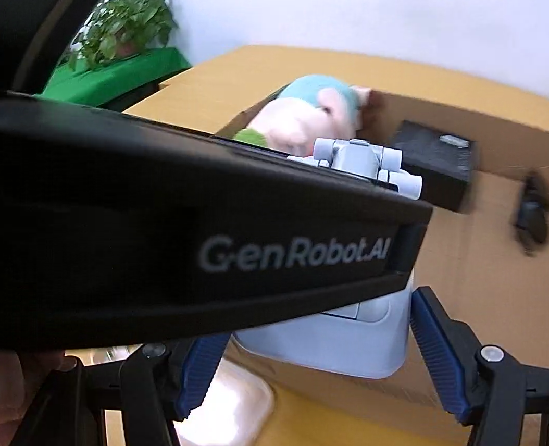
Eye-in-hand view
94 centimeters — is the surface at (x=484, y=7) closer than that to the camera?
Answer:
yes
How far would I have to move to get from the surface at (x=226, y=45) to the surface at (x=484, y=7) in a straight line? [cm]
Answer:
87.5 centimeters
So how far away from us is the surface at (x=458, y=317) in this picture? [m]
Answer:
0.238 meters
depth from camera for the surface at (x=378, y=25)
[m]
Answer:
0.743 meters
